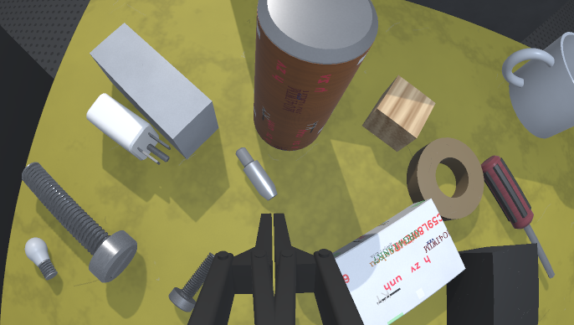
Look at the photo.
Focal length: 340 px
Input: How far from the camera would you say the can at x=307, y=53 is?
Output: About 13 cm.
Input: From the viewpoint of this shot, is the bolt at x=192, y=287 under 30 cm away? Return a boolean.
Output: True
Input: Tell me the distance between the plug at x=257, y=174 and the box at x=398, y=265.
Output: About 11 cm.
